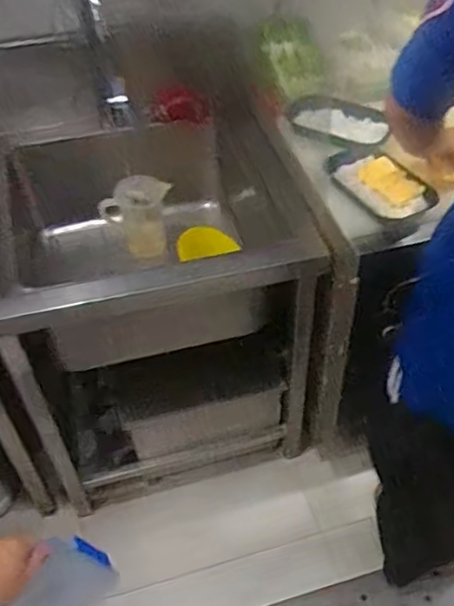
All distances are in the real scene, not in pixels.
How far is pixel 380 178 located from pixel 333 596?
95.8cm

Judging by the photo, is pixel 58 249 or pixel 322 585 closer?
pixel 322 585

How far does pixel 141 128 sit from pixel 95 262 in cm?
34.3

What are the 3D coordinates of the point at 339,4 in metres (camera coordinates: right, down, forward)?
(0.263, -0.682, 1.468)

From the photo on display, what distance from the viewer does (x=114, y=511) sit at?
152.7 cm

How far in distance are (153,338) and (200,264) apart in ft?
0.62

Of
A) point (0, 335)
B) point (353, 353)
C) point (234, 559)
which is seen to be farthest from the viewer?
point (234, 559)

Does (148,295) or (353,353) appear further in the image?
(353,353)

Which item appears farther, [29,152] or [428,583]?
[29,152]

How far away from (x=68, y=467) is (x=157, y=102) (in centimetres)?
89.3

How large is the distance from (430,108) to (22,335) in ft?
2.46

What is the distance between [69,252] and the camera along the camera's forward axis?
1569 mm

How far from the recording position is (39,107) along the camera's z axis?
4.732 ft

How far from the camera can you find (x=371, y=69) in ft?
4.36

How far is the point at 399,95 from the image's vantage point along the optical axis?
2.641 ft

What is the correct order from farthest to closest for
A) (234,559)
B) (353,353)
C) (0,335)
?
(234,559), (353,353), (0,335)

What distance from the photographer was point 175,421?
1.45 metres

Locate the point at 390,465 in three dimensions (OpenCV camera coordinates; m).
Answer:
(0.382, 0.380, 1.362)

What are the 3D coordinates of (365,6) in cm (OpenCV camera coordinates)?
(32.6, -68.8, 148.6)

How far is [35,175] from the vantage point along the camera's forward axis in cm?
160.0

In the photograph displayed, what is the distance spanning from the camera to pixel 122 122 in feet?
4.82

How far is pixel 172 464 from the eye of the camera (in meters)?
1.53

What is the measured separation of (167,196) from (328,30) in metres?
0.56
